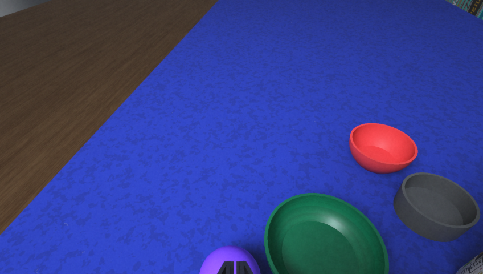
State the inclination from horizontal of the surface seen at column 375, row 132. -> 73°
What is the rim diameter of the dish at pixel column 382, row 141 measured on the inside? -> 6 centimetres
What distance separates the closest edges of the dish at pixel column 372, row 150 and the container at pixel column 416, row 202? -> 1 centimetre
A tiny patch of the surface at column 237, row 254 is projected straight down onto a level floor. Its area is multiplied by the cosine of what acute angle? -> 30°
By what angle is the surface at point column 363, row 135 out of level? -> 67°
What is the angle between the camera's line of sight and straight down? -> 49°
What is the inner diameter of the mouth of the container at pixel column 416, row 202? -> 5 centimetres
